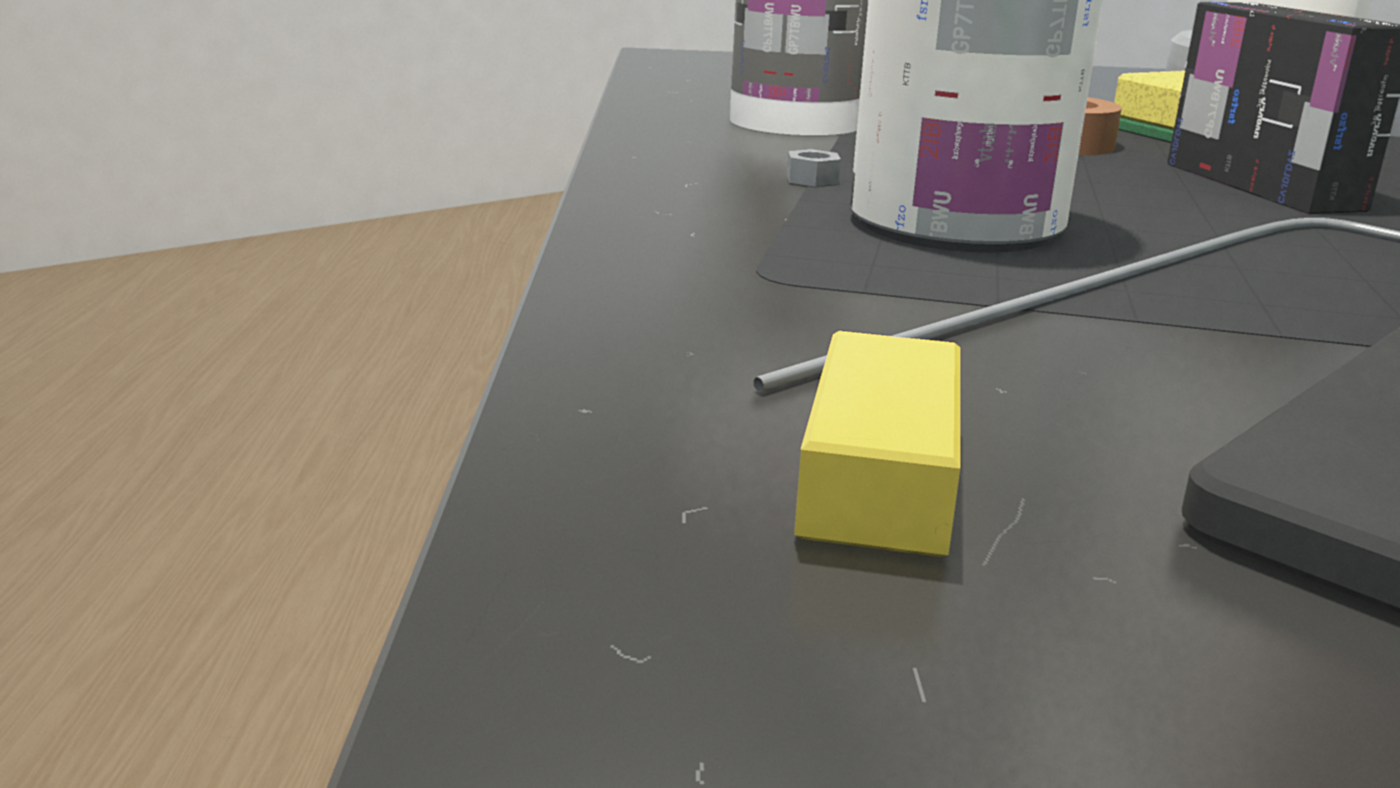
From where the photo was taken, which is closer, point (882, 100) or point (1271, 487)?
point (1271, 487)

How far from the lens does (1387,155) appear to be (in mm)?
578

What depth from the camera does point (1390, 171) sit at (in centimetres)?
54.3

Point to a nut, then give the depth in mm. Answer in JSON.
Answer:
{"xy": [813, 168], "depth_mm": 467}

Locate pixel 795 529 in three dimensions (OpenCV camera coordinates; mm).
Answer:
(17, 24, 216)

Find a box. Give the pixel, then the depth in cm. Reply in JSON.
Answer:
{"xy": [1288, 104], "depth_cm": 46.6}

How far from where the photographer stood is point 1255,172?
1.592 ft

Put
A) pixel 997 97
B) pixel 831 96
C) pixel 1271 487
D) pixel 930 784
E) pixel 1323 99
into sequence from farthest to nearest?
pixel 831 96, pixel 1323 99, pixel 997 97, pixel 1271 487, pixel 930 784

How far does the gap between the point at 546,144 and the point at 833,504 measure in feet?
12.275

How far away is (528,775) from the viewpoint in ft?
0.519

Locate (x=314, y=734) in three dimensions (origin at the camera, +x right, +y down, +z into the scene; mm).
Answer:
(-454, 401, 1431)

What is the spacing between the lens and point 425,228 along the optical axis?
3457mm

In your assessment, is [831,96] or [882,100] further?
[831,96]

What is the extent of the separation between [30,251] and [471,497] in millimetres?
3195

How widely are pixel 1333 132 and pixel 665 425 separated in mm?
323

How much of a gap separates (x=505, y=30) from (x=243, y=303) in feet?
4.178

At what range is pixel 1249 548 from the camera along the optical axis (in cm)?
21.6

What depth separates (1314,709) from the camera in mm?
178

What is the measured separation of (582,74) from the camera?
150.92 inches
